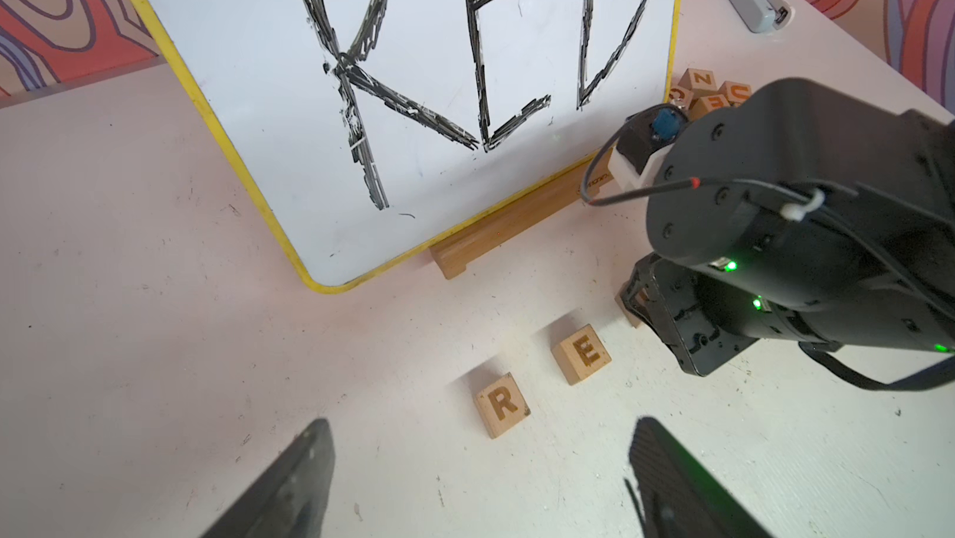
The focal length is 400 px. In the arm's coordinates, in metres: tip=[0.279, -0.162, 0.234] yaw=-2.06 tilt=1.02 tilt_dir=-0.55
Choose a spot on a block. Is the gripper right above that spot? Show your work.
Block: pixel (502, 407)
Where the gripper would land: (454, 467)
Offset right in the image ≈ 0.032 m
Offset up in the image ≈ 0.034 m
Image right, in the arm's axes = (cos(yaw), sin(yaw)) = (cos(-2.06), sin(-2.06)) = (-0.470, -0.883)
Image up, in the arm's axes = (-sin(yaw), cos(yaw)) = (0.883, -0.470)
Move = offset right × image right + offset up × image up = 0.032 × (-0.470, -0.883) + 0.034 × (0.883, -0.470) = (0.015, -0.044) m
Target = tip + move = (0.279, -0.162) + (0.015, -0.044) = (0.294, -0.206) m
Distance to move = √(0.015² + (-0.044)²) = 0.046 m
Lined up (within 0.02 m)? 0.046 ≥ 0.02, so no
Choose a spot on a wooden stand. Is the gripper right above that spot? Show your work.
Wooden stand: pixel (553, 195)
Where the gripper would land: (454, 467)
Offset right in the image ≈ 0.077 m
Offset up in the image ≈ 0.188 m
Image right, in the arm's axes = (cos(yaw), sin(yaw)) = (cos(-2.06), sin(-2.06)) = (-0.470, -0.883)
Image up, in the arm's axes = (-sin(yaw), cos(yaw)) = (0.883, -0.470)
Move = offset right × image right + offset up × image up = 0.077 × (-0.470, -0.883) + 0.188 × (0.883, -0.470) = (0.130, -0.156) m
Target = tip + move = (0.279, -0.162) + (0.130, -0.156) = (0.409, -0.318) m
Distance to move = √(0.130² + (-0.156)²) = 0.203 m
Lined up (within 0.02 m)? 0.203 ≥ 0.02, so no
